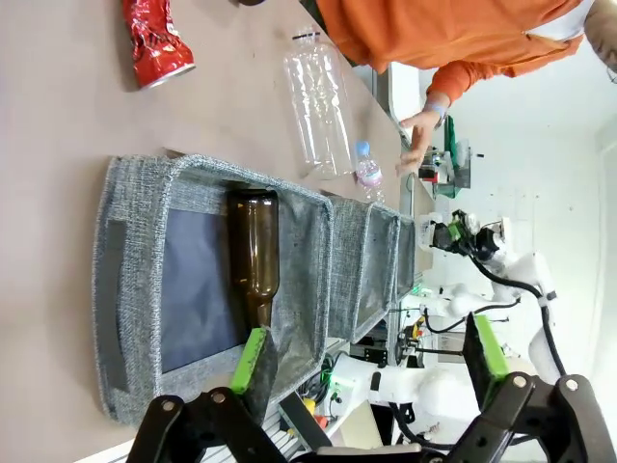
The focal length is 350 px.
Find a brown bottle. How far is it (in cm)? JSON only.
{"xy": [252, 207], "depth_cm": 36.1}
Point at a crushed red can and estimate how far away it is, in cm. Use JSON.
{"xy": [161, 57], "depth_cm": 23.4}
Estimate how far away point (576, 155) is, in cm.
269.4
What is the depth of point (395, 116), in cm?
115.1
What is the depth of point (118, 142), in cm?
25.1
